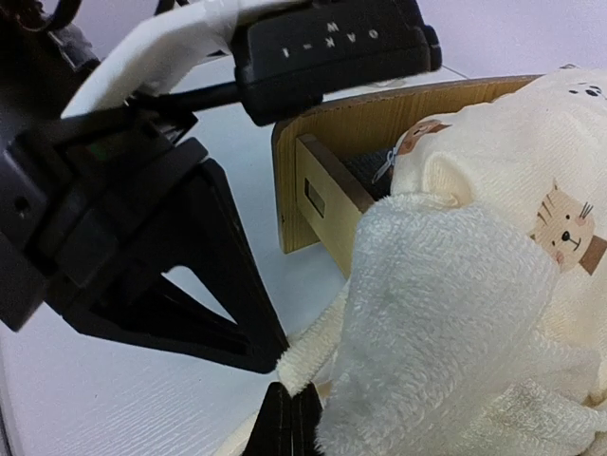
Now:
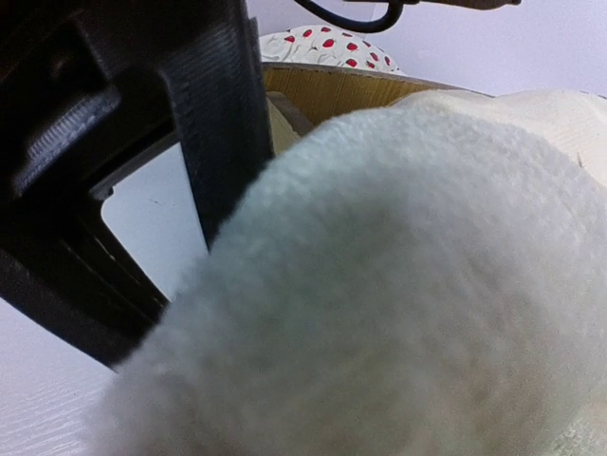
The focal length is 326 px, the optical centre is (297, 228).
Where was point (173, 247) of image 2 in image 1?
hidden
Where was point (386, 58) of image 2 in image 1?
hidden
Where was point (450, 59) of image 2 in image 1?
[452, 20]
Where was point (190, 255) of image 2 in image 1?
hidden
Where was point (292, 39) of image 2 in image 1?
hidden
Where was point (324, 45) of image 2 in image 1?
hidden
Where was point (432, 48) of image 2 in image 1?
[432, 12]
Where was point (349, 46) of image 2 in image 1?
hidden
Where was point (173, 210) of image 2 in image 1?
hidden
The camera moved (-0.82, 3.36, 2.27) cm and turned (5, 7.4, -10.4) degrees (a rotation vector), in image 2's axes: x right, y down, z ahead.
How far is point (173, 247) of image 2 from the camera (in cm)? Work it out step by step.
In image 1: hidden, so can't triangulate
Depth by eye ≈ 18.6 cm
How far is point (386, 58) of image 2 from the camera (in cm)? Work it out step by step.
In image 1: hidden, so can't triangulate
Depth by eye ≈ 46.0 cm
